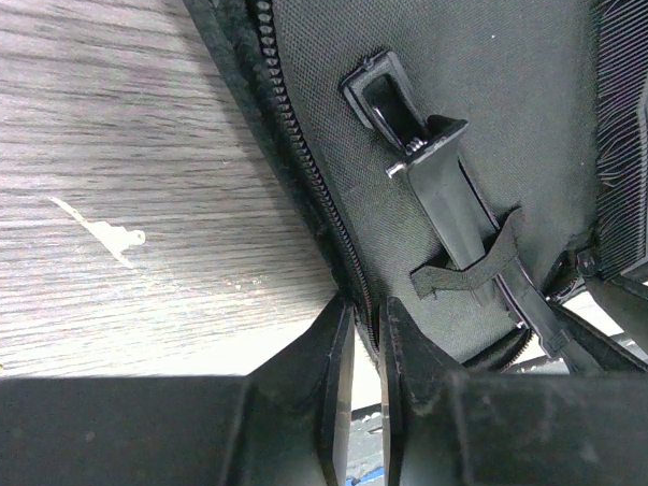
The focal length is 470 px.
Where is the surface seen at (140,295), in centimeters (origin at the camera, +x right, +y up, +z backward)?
(-4.4, -1.3, -11.7)

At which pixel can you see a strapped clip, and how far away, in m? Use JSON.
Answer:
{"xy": [454, 199], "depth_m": 0.123}

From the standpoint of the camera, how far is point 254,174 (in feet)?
0.355

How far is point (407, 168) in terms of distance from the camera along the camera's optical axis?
0.359 ft

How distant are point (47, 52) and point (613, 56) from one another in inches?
5.16

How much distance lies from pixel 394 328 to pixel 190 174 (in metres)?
0.056

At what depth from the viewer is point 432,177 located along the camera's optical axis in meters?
0.114

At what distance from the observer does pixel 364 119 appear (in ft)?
0.348

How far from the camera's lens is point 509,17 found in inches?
4.05

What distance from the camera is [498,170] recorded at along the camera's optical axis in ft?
0.436

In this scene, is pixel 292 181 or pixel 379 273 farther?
pixel 379 273

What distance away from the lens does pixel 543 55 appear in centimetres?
11.3

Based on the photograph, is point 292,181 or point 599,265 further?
point 599,265

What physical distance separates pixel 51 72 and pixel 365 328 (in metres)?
0.108

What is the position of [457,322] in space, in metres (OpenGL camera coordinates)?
(0.052, -0.031, -0.177)

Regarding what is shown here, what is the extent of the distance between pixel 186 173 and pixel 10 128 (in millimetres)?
30

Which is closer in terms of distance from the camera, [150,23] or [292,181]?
[150,23]

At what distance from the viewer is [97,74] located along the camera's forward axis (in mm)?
84
